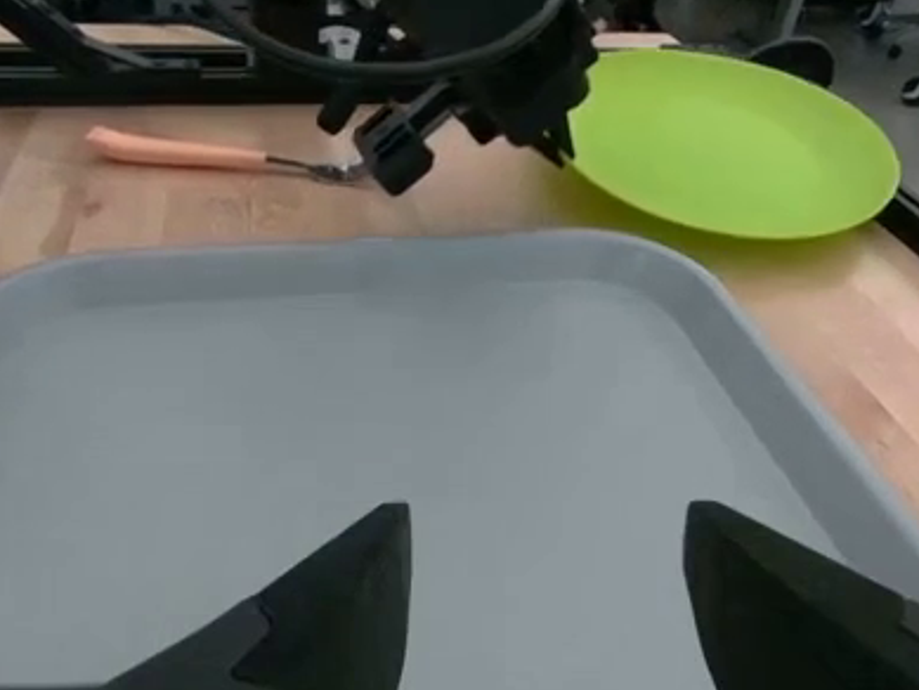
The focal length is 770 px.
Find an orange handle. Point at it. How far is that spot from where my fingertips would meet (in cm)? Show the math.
Where the fingertips would meet: at (546, 533), depth ≈ 10.9 cm
Orange handle: at (124, 147), depth ≈ 46.9 cm
Forward = object depth - fingertip depth = 46.9 - 10.9 = 36.0 cm
Right of the fingertips ≈ -22.4 cm
Down from the fingertips ≈ -17.5 cm
Distance = sqrt(forward^2 + right^2 + down^2) = sqrt(36.0^2 + (-22.4)^2 + (-17.5)^2) = 45.9 cm
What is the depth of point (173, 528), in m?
0.269
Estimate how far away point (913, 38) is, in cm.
341.0
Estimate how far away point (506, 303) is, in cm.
39.2
